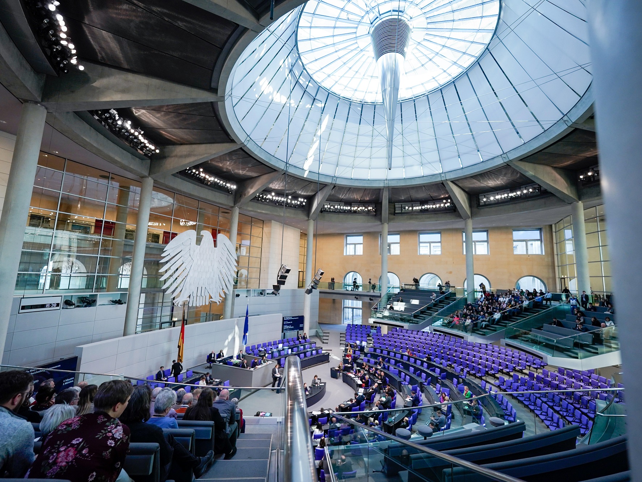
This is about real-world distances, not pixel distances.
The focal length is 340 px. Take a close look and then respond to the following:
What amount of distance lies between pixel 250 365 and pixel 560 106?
61.4ft

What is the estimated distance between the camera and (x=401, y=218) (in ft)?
88.8

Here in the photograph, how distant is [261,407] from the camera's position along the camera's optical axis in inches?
296

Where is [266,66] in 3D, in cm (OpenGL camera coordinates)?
(-238, 757, -1473)

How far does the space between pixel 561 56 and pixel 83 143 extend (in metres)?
18.9

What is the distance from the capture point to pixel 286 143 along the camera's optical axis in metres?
19.5

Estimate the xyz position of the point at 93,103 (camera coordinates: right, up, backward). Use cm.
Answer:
(-665, 400, -1000)

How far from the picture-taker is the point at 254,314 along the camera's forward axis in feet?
80.5

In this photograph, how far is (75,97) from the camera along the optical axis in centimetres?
975

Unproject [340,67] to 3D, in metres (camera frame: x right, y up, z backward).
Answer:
(1.06, 9.18, -17.86)

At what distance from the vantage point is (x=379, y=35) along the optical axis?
15016 mm

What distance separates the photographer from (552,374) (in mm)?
12746

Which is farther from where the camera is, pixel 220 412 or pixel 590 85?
pixel 590 85

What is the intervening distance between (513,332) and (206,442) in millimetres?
16020

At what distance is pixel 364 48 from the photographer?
16899 mm

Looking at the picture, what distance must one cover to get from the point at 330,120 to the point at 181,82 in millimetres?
10763

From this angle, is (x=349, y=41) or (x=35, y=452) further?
(x=349, y=41)

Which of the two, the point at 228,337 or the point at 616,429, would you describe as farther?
the point at 228,337

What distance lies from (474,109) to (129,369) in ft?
70.4

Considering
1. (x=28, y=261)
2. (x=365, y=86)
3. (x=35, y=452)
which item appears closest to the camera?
(x=35, y=452)

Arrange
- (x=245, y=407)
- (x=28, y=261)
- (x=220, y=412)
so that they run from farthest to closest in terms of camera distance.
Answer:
(x=28, y=261) → (x=245, y=407) → (x=220, y=412)

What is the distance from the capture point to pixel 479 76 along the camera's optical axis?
17.1m

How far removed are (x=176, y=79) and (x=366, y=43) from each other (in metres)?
10.1
